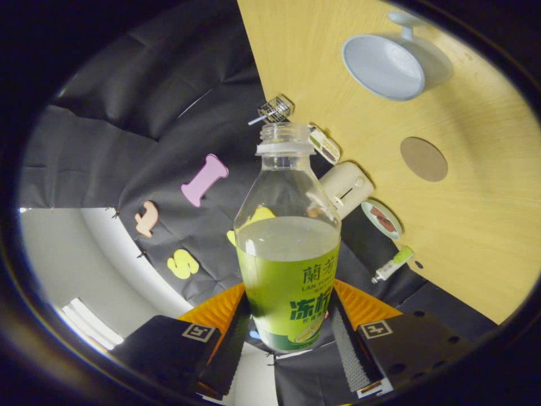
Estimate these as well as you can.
How much depth separates the spot at (387, 309) from the spot at (362, 159)? Estimated 41.0 centimetres.
How much depth separates the spot at (359, 308) from the spot at (222, 194)? Estimated 76.6 centimetres.
Distance, the spot at (362, 159) to the spot at (222, 194)? Just about 62.9 centimetres.
Distance of the spot at (322, 246) from the lens? The depth is 8.7 centimetres.
How much distance separates the camera from the spot at (271, 214)? The depth is 8.8 centimetres.
Please estimate how far the spot at (359, 308) lies from the spot at (322, 246). roughly 5.5 centimetres
Compute the depth of the spot at (264, 270) in camera coordinates. It's roughly 8.8 centimetres from the lens.
